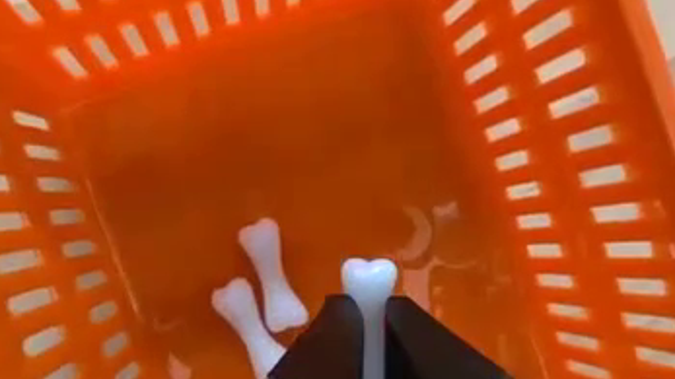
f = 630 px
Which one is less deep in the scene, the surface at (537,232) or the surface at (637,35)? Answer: the surface at (637,35)
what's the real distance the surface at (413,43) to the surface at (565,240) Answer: 2.2 in
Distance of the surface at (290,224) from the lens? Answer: 5.6 in
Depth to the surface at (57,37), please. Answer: 4.5 in
